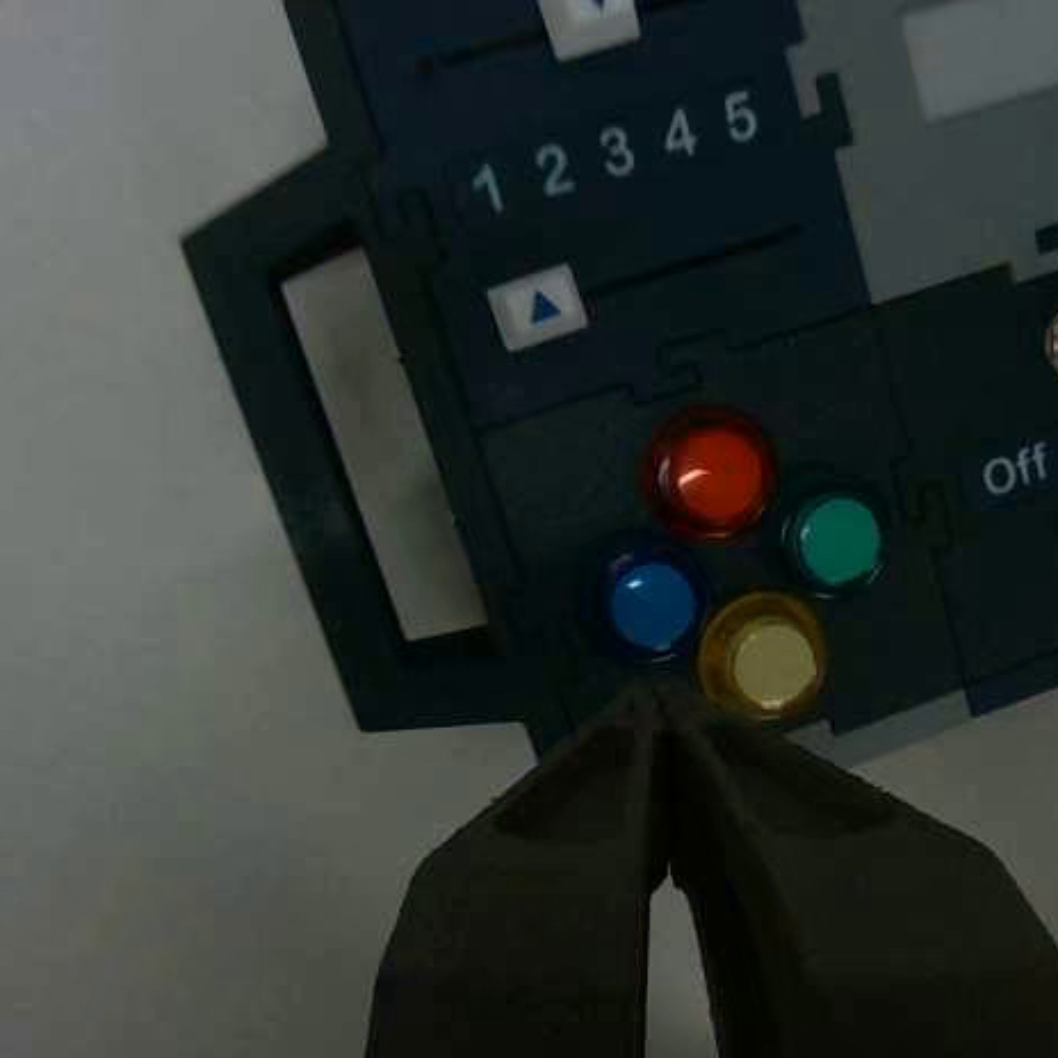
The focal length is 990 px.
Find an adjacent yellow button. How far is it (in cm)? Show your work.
Location: (764, 657)
Edges: (703, 635), (827, 673)
Apparent size = sqrt((827 - 703)^2 + (673 - 635)^2) = 130 px
Physical size: about 3.2 cm
Depth = focal length * physical size / apparent size = 990 * 3.2 / 130 = 24.4 cm
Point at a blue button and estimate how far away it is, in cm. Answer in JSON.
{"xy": [650, 603], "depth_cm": 23.1}
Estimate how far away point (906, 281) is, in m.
0.24
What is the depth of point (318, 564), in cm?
22.6
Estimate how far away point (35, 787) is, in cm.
30.1
